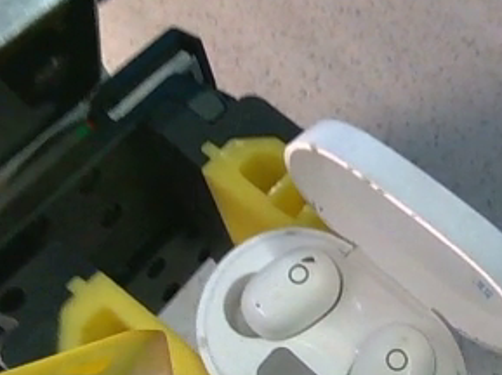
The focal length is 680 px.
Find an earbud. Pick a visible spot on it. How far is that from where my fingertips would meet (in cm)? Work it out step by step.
Where the fingertips would meet: at (353, 365), depth ≈ 9.3 cm
Earbud: at (296, 289), depth ≈ 13.5 cm
Ahead = object depth − fingertip depth = 13.5 − 9.3 = 4.2 cm
Right of the fingertips ≈ -1.1 cm
Down from the fingertips ≈ 0.0 cm
Total distance = √(ahead² + right² + down²) = √(4.2² + (-1.1)² + 0.0²) = 4.3 cm
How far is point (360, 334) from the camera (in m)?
0.135
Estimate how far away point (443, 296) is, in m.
0.133
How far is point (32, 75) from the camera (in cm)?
12.3
